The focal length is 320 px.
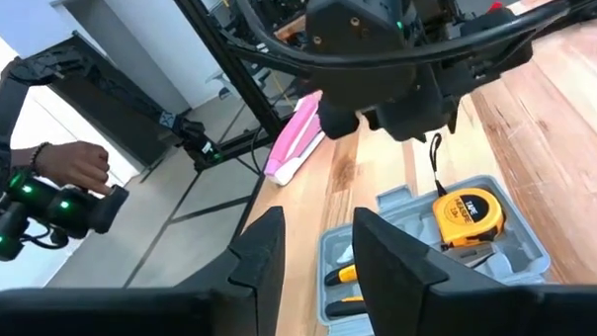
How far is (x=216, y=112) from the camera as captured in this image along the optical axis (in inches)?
171.91

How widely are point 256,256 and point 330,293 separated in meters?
0.307

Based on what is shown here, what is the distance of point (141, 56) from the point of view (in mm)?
4701

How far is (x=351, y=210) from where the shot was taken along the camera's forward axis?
443 millimetres

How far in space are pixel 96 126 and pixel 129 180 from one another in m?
1.073

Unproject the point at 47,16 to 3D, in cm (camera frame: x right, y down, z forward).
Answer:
(-289.3, -175.2, 365.5)

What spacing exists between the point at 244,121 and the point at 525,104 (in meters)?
3.126

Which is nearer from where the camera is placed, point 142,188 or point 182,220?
point 182,220

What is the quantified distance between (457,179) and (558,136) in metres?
0.114

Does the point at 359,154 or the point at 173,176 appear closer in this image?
the point at 359,154

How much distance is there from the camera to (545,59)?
0.464 metres

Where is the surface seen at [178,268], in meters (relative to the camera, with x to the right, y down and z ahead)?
(-0.838, 0.700, 2.232)

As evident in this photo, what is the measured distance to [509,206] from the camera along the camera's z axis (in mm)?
293

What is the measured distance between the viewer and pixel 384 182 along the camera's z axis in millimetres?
451

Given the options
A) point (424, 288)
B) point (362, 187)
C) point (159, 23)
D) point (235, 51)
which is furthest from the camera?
point (159, 23)

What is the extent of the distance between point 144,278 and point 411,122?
2.604 metres

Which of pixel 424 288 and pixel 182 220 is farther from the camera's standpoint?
pixel 182 220

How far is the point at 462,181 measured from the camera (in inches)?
14.94

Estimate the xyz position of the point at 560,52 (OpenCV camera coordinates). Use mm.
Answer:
(376, -165, 457)

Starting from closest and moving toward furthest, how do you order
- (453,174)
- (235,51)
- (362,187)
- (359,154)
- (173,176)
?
(453,174) < (362,187) < (359,154) < (235,51) < (173,176)

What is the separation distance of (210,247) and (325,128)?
208.7cm

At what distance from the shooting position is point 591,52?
0.424m

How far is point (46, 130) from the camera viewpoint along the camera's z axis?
3.690 metres
